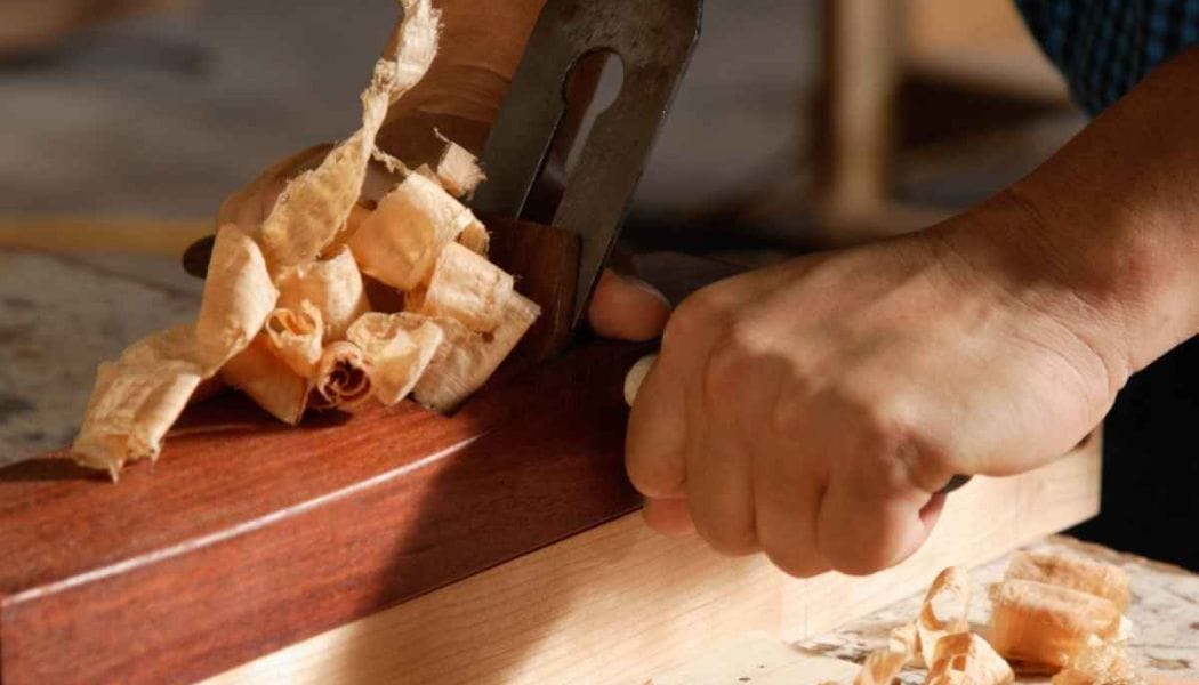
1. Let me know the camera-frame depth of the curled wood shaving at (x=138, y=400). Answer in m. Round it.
0.61m from the camera.
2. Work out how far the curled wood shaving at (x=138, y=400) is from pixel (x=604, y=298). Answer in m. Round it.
Best guess: 0.13m.
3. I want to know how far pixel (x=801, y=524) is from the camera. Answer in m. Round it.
About 0.63m.
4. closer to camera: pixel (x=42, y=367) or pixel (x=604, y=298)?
Pixel (x=604, y=298) is in front.
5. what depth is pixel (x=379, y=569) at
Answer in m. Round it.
Depth: 0.62m.
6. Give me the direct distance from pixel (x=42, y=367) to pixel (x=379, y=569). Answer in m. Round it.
Estimated: 0.31m.
